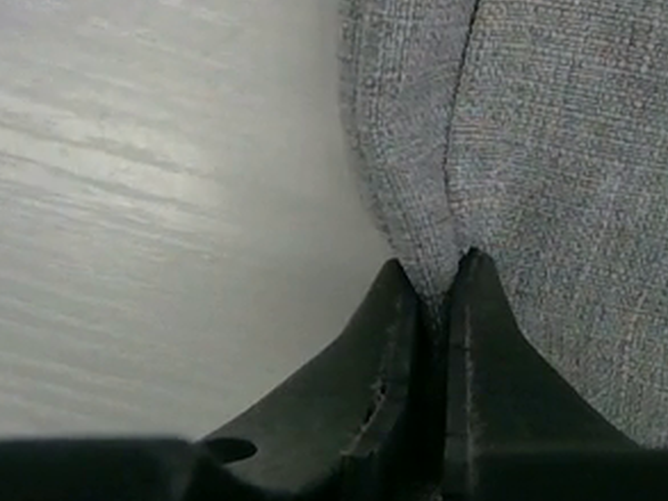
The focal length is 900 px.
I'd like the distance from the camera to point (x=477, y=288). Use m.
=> Roughly 0.128 meters from the viewpoint.
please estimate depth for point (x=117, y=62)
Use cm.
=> Close to 14.3 centimeters.
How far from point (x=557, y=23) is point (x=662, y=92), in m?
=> Best guess: 0.020 meters.
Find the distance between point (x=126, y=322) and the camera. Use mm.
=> Its depth is about 158 millimeters.
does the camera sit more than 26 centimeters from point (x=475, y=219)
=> no
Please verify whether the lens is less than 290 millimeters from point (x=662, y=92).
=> yes
